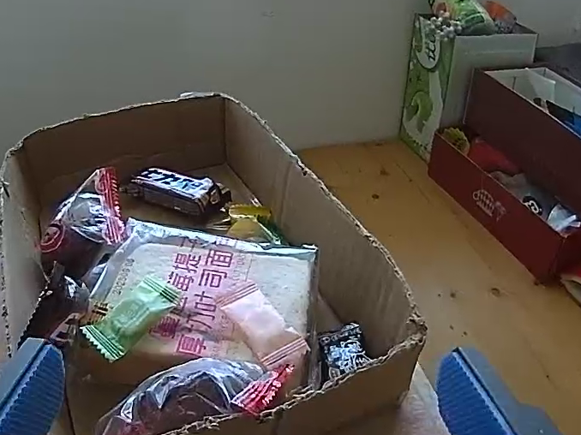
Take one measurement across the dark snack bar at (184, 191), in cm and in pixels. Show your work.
Actual size ≈ 6.8 cm
Edge pixels: (135, 176), (225, 205)
Size in the image = √((225 - 135)² + (205 - 176)²) = 95 px
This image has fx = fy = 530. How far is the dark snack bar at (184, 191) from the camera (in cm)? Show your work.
Depth = focal length · actual size / size in the image = 530 · 6.8 / 95 = 37.9 cm
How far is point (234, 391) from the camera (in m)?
0.184
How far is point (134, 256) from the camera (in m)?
0.268
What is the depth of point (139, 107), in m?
0.380
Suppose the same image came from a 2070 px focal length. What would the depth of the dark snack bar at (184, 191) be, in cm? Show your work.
Depth = focal length · actual size / size in the image = 2070 · 6.8 / 95 = 148.2 cm
